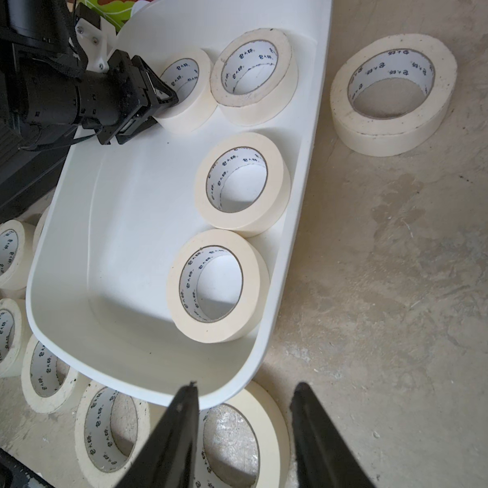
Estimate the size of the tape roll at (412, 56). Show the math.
Real span ≈ 12.2 cm
Opposite edges: (393, 35), (393, 154)
Apparent span = 154 − 35 = 119 px
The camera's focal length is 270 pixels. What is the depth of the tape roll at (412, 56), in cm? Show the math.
Distance = focal length × real span / apparent span = 270 × 12.2 / 119 = 27.7 cm
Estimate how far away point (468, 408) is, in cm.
22.5
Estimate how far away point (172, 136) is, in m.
0.437
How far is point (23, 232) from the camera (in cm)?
47.1
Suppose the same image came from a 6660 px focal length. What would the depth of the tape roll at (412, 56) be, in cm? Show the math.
Distance = focal length × real span / apparent span = 6660 × 12.2 / 119 = 682.8 cm
